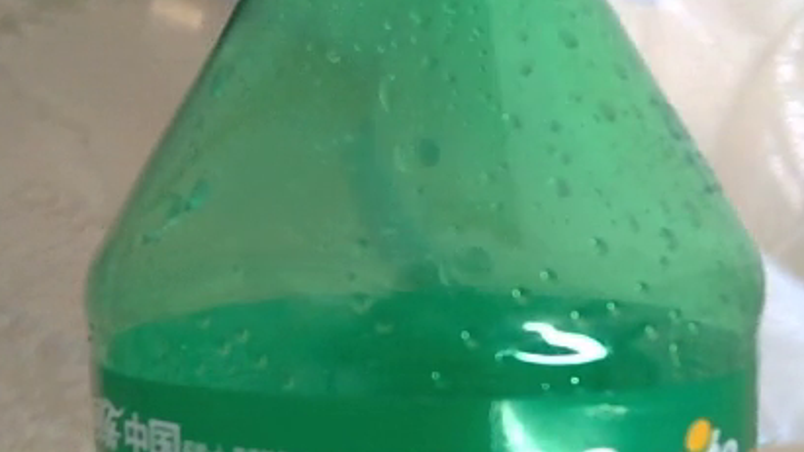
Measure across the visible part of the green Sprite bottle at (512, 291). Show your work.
Physical size ≈ 5.5 cm
Edge pixels: (89, 291), (761, 291)
Apparent size = 761 - 89 = 672 px
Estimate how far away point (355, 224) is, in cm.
5.3
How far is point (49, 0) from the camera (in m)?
0.540
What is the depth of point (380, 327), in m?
0.050
